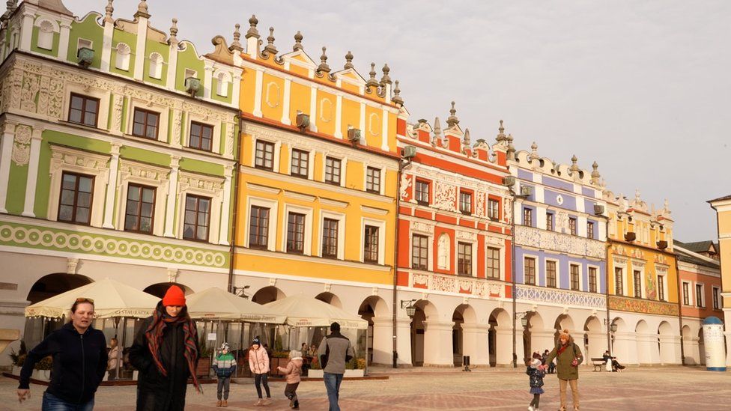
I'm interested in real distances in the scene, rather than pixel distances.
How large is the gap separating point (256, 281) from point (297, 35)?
10.8 m

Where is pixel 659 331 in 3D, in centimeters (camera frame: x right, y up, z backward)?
(1935, -828, -4784)

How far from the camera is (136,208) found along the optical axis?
25.0 meters

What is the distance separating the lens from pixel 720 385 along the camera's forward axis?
2755 centimetres

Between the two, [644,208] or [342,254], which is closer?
[342,254]

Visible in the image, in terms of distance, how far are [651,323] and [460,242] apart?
18.3 m

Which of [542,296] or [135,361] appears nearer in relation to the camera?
[135,361]

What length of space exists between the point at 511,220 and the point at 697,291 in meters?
20.8

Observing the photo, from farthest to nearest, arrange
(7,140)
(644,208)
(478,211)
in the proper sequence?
(644,208) → (478,211) → (7,140)

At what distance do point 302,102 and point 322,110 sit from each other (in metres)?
1.06

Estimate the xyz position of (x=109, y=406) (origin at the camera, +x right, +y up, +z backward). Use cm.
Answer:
(-515, -405, -1465)

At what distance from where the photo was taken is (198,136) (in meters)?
26.9

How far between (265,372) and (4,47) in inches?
605

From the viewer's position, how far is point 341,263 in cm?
3045

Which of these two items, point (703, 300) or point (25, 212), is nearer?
point (25, 212)

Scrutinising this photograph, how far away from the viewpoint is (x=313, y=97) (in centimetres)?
3072

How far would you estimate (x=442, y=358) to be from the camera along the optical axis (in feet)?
110

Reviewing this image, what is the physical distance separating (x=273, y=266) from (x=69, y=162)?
27.8 feet

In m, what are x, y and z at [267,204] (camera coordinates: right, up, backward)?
(-3.82, 0.03, -28.44)

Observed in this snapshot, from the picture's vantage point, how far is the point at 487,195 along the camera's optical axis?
1484 inches

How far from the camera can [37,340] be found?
2362 cm

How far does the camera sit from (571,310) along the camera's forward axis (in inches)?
1622

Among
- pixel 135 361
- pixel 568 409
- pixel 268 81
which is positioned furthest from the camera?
pixel 268 81
